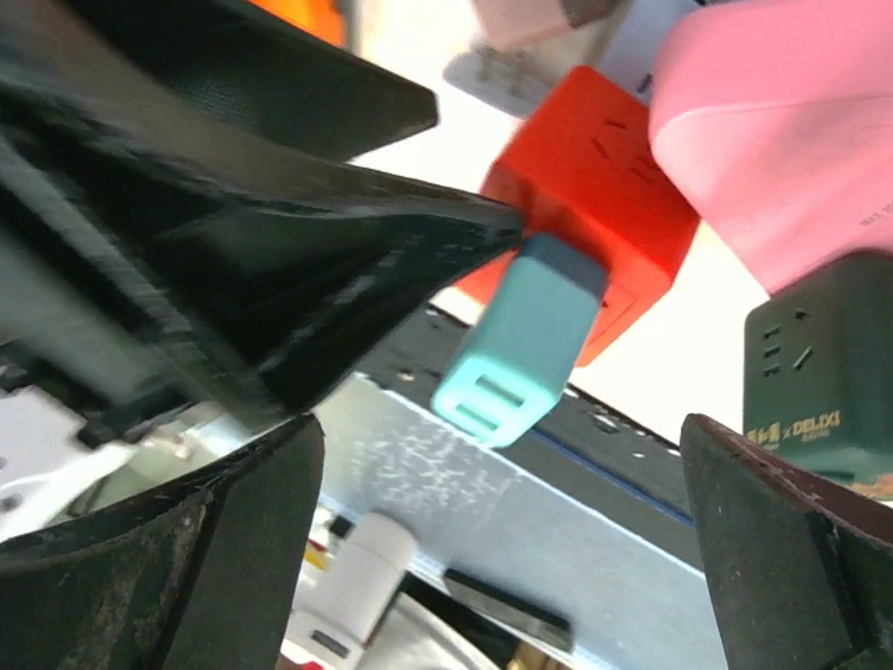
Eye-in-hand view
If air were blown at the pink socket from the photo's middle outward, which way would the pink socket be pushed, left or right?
Right.
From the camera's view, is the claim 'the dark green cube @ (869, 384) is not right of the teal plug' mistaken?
Yes.
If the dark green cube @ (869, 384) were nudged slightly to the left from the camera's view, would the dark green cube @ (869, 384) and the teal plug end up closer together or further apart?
Closer together.
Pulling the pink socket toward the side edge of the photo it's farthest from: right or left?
Left.
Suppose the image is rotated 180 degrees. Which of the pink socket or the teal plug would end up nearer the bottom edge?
The pink socket.
